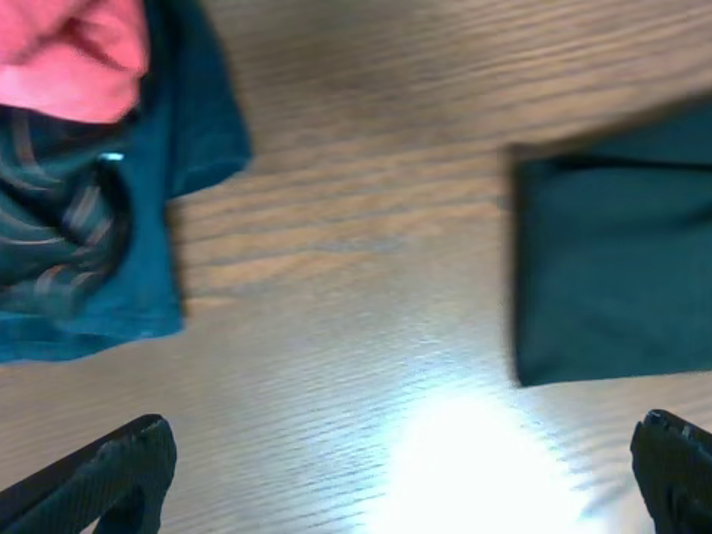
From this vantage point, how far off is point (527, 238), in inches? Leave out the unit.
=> 11.2
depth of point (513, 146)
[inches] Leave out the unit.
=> 11.2
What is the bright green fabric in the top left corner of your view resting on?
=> The fabric in the top left corner is pink, not green, and it rests on darker blue fabric.
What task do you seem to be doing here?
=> Sorting or folding cloth items
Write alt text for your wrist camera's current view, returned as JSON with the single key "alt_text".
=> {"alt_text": "Dark teal, blue and pink fabrics lying on a wooden surface, with two dark gripper fingertips at the bottom corners."}
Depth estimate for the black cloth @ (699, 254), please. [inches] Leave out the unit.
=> 11.0
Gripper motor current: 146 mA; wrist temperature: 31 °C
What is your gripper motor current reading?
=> 146 mA
